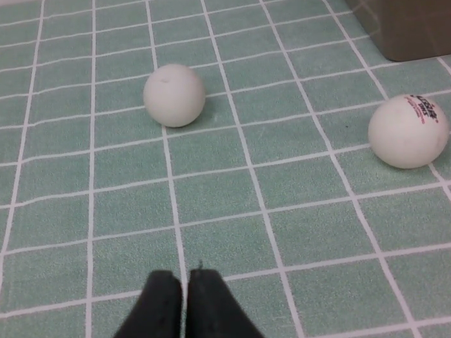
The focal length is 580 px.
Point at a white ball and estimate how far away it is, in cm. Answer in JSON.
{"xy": [410, 122], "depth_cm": 30.6}
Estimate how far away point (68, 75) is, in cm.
45.1
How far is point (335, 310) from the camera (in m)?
0.26
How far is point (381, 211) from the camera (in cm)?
30.5
